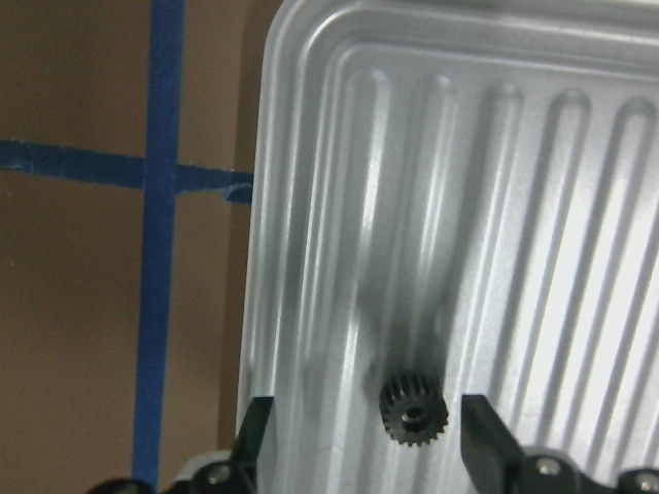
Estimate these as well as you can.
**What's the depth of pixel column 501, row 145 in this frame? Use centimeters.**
14.6

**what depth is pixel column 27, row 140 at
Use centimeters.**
14.9

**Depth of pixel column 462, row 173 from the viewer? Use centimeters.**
14.8

